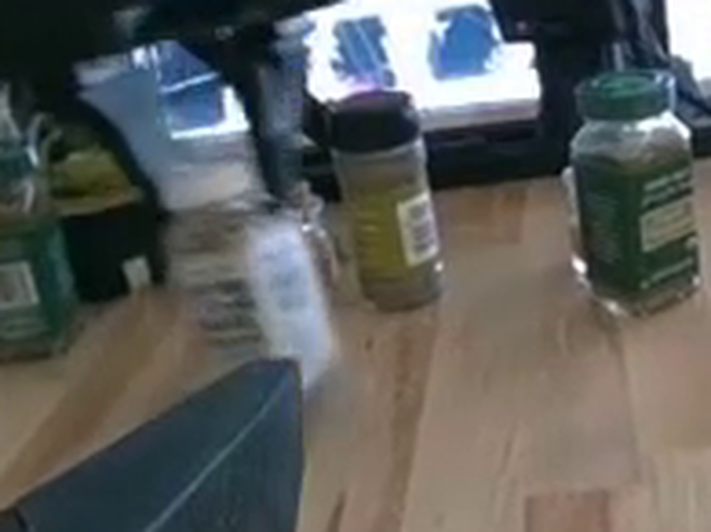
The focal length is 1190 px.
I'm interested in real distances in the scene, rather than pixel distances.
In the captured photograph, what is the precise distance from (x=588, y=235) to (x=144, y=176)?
20.4 cm

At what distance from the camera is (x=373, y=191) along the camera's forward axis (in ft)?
1.899

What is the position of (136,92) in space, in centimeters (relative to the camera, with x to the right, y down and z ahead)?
(-8.4, -6.9, 47.6)

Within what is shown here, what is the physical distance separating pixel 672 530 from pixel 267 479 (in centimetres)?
32.8

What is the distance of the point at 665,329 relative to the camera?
525mm

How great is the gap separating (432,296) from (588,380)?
12.6 centimetres

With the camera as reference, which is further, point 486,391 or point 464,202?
point 464,202

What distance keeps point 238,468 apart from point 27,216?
21.15 inches

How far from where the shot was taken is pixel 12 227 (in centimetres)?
60.0

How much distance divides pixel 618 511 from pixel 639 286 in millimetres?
154

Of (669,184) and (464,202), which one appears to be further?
(464,202)

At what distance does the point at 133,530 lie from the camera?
75 millimetres

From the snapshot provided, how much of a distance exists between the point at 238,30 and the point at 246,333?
13.1cm

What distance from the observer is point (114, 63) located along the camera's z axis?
0.465 m

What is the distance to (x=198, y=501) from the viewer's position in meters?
0.082

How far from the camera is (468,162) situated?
0.766m

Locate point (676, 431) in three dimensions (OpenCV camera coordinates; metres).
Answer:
(0.124, 0.064, 0.448)

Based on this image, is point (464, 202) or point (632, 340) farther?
point (464, 202)

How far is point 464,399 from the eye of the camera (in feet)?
1.654

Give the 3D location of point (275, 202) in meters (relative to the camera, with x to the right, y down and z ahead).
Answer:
(-0.031, -0.026, 0.485)

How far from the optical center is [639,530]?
398 millimetres
